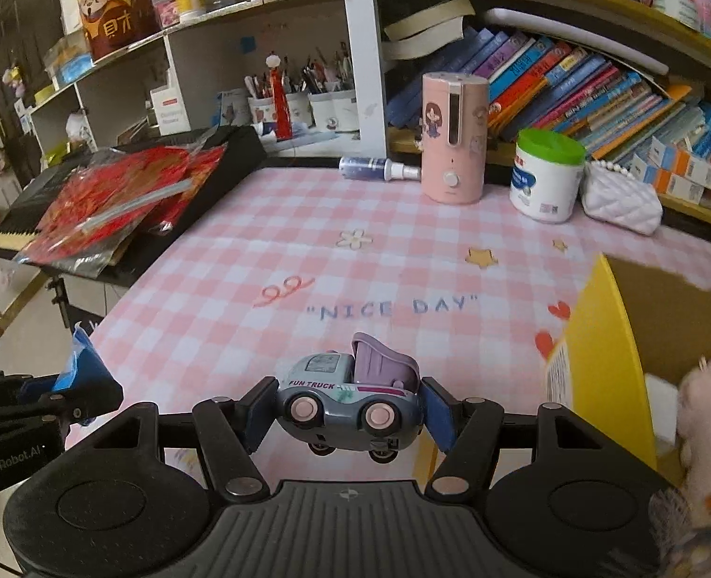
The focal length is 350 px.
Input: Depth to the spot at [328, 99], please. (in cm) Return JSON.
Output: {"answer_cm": 64.7}
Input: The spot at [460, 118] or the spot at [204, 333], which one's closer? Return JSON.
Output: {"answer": "spot at [204, 333]"}
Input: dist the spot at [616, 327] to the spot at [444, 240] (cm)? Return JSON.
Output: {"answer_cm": 26.4}
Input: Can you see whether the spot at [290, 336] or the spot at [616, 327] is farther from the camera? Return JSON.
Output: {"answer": "spot at [290, 336]"}
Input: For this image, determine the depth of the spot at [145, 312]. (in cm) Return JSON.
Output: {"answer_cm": 34.4}
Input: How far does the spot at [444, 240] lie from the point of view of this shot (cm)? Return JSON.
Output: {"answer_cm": 39.4}
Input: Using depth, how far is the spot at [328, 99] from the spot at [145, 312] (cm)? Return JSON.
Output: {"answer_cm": 54.3}
